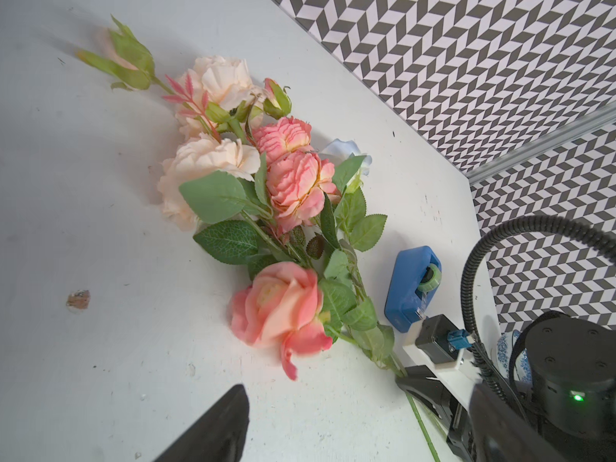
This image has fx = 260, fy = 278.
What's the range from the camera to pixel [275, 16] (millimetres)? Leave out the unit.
384
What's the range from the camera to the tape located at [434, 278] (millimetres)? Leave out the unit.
340
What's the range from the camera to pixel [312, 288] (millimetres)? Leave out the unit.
196
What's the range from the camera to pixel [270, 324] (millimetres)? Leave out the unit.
188
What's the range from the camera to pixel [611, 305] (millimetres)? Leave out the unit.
516
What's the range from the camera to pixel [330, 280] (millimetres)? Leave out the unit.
212
